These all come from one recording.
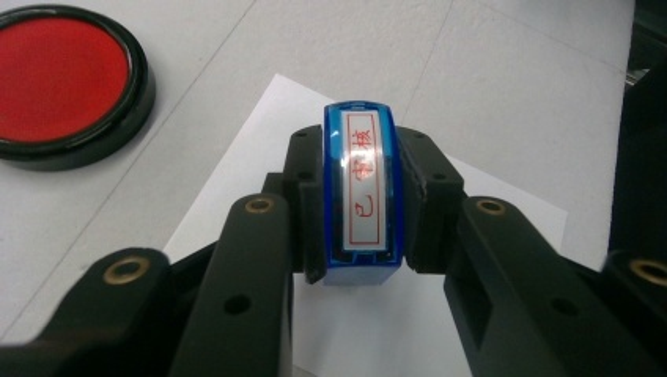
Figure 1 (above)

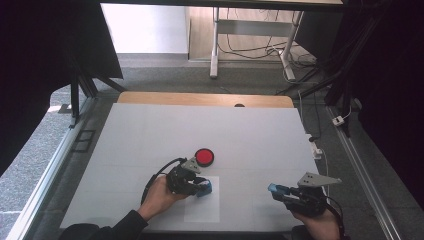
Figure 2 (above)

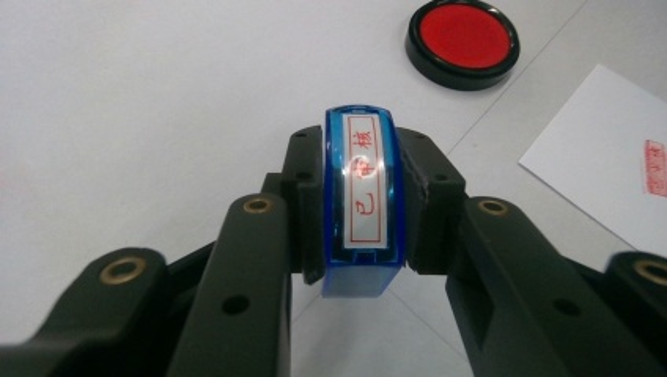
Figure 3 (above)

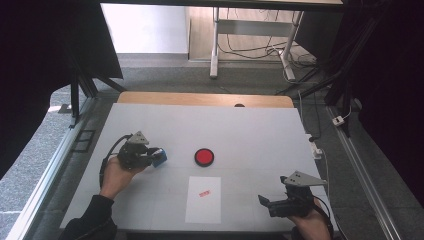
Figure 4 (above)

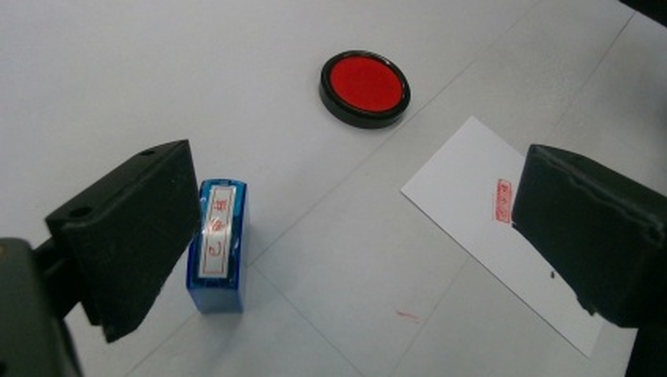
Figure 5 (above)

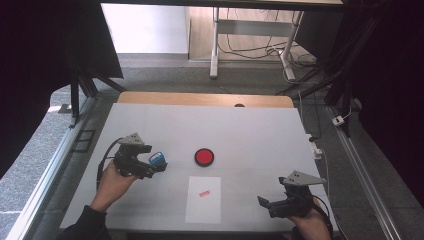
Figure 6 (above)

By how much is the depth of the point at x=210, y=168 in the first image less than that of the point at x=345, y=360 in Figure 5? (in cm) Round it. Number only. 3
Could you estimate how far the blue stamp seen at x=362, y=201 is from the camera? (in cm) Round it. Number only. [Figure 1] 8
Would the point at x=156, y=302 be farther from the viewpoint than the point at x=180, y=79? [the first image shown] nope
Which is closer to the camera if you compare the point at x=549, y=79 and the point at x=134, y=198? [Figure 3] point at x=134, y=198
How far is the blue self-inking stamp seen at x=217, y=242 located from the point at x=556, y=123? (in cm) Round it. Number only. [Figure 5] 30
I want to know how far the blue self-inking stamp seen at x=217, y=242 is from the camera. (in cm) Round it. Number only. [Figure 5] 13
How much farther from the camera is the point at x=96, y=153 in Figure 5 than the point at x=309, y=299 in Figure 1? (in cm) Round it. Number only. 7
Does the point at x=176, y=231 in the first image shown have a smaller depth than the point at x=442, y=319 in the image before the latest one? yep
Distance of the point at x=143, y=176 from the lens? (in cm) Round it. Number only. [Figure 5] 7
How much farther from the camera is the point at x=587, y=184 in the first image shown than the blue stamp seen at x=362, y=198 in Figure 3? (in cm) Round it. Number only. 8
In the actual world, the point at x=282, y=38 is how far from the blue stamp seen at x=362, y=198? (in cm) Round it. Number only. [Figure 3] 17
